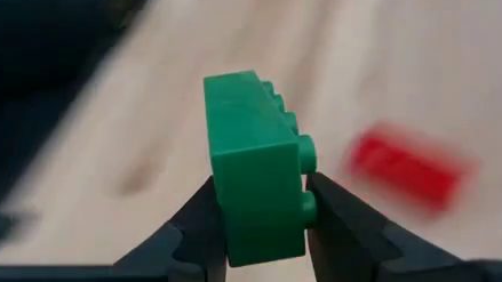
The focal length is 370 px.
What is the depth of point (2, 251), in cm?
25.1
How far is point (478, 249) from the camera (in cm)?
21.1
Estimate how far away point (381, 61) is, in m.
0.300
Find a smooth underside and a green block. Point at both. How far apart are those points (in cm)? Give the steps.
Smooth underside: at (260, 193), depth ≈ 8.4 cm
Green block: at (252, 166), depth ≈ 8.2 cm
Difference in the image plane ≈ 0.7 cm
Depth difference = 8.4 - 8.2 = 0.2 cm
Distance = sqrt(difference in the image plane^2 + depth difference^2) = sqrt(0.7^2 + 0.2^2) = 0.7 cm
